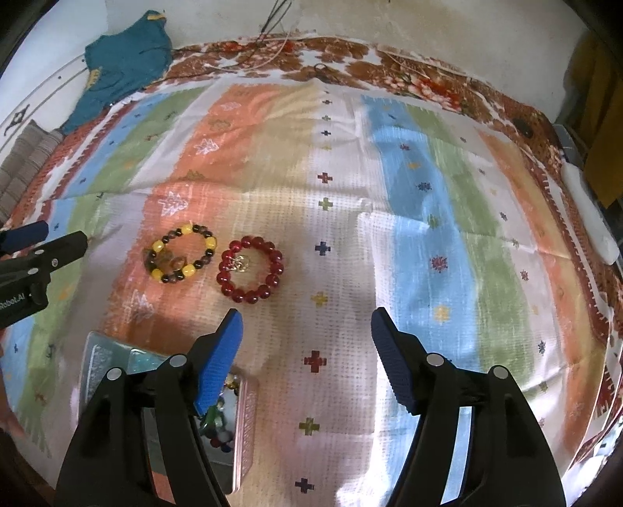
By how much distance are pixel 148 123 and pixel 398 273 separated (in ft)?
1.791

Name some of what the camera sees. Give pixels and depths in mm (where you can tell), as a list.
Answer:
- open metal jewelry box (241,421)
- striped cloth (389,234): 260 mm

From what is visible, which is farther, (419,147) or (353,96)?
(353,96)

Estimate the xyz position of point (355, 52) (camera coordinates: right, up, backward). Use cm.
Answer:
(14.3, 64.5, -55.4)

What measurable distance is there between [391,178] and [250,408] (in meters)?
0.321

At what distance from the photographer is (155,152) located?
1.030 ft

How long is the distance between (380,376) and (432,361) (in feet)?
0.418

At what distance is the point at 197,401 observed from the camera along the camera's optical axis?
0.195ft

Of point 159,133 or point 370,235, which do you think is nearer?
point 370,235

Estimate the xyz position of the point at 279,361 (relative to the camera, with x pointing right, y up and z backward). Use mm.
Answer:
(-27, -92, -191)

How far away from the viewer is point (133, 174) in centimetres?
28.5

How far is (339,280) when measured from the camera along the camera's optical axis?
231 mm

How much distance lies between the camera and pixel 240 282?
22.6 centimetres

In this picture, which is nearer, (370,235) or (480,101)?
(370,235)

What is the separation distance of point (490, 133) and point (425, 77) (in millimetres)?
269

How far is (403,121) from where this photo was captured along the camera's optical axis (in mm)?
411

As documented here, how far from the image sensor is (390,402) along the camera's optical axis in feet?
0.566

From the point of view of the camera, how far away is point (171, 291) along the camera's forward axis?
0.214 meters
